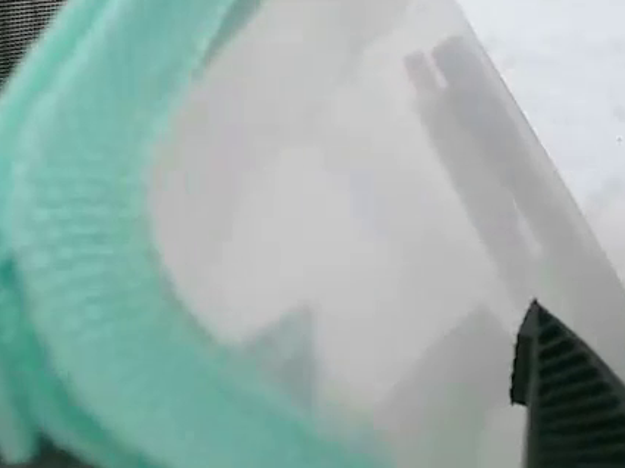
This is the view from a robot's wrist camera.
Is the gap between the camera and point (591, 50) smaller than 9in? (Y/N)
N

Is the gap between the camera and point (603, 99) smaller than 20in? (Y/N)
Y

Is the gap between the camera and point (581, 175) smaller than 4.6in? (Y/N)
N

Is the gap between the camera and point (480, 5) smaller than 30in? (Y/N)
Y

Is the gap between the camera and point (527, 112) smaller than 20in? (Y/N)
Y

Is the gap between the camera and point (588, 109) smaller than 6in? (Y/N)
N

